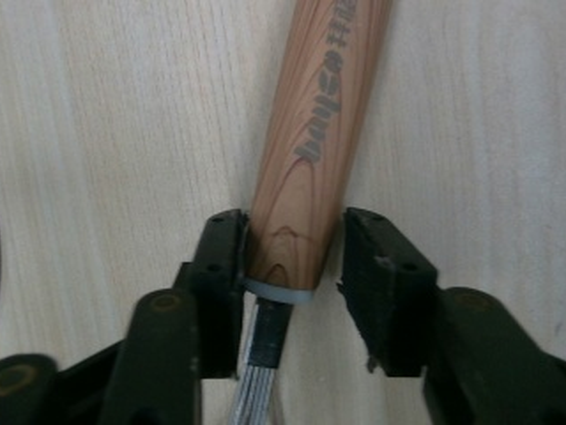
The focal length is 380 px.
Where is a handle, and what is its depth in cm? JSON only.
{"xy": [336, 30], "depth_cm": 9.8}
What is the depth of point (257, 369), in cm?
10.0
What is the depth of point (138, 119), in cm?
11.5
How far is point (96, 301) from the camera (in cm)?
12.4
